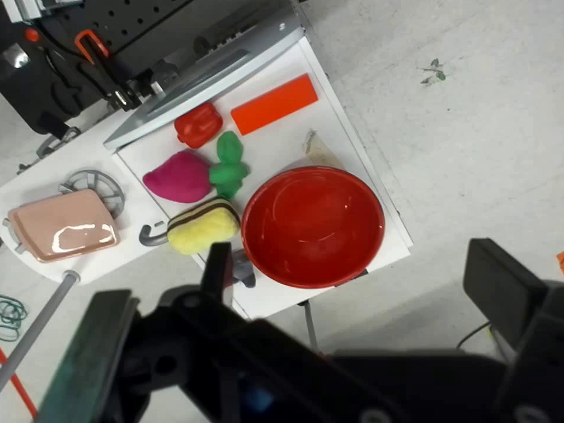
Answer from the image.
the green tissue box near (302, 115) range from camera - No green tissue box visible.
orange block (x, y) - (275, 104)
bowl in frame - True.
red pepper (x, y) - (199, 125)
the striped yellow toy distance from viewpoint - 485 millimeters.
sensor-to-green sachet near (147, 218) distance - Not in view.
